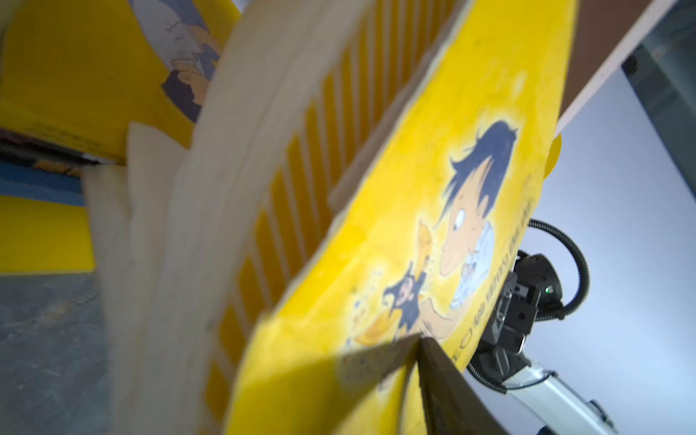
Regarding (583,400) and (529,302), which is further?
(583,400)

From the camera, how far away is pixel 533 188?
0.117 meters

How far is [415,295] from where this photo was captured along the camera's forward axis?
74 mm

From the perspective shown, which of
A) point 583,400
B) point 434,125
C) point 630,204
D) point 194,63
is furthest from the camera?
point 630,204

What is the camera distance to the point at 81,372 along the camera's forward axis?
0.194 metres

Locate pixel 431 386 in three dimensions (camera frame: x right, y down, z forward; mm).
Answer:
(23, 48, 73)

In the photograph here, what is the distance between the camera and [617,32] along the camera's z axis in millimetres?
121

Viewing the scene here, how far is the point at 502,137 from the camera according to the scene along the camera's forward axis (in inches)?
3.09

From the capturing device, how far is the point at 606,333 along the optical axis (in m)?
0.655

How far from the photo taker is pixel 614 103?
2.361ft

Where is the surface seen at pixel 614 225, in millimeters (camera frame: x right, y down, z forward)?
(734, 30, 682)

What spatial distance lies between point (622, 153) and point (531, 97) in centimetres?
95.3

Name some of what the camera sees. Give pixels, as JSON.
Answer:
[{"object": "cover", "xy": [395, 226]}]

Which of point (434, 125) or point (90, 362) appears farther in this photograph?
point (90, 362)

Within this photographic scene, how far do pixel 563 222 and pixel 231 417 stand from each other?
0.927 meters

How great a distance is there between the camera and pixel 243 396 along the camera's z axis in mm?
45

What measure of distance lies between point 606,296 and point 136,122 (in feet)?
3.264

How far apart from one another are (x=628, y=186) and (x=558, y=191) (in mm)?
167
